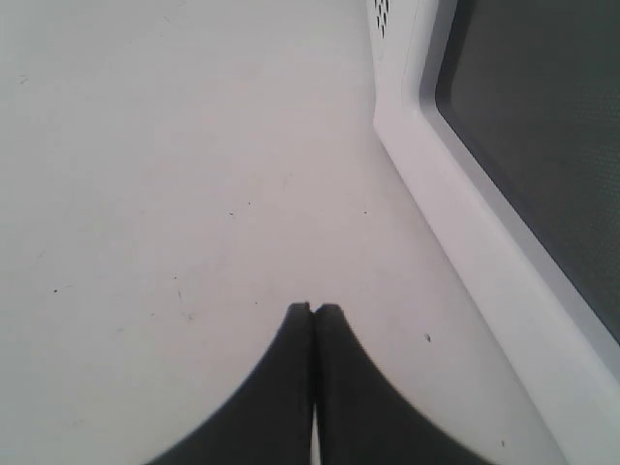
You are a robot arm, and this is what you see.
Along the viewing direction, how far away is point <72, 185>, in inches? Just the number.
13.2

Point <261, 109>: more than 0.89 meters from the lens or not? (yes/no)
No.

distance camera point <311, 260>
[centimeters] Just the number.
29.7

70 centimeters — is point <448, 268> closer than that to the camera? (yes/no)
Yes.

